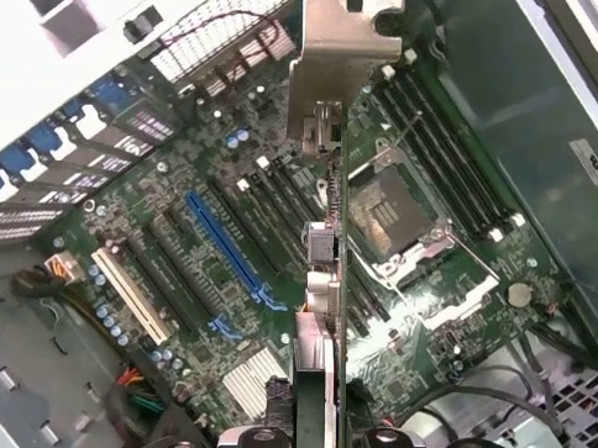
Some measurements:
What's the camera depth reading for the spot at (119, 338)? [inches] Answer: 14.6 in
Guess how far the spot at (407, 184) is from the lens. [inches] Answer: 14.9 in
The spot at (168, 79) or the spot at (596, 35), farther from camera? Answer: the spot at (596, 35)
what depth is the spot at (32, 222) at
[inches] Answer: 13.3 in
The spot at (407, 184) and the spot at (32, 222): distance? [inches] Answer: 10.8 in
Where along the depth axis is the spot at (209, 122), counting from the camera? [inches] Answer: 14.8 in
